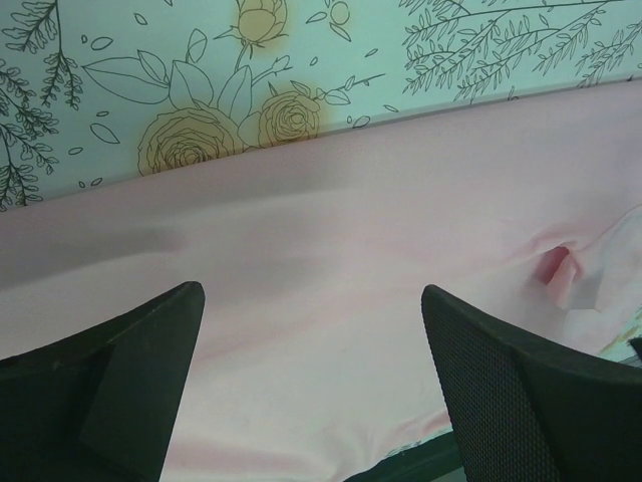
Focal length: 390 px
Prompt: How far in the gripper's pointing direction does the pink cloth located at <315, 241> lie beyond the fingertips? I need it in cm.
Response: 4.7 centimeters from the fingertips.

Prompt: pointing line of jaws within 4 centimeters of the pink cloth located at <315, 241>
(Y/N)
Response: Y

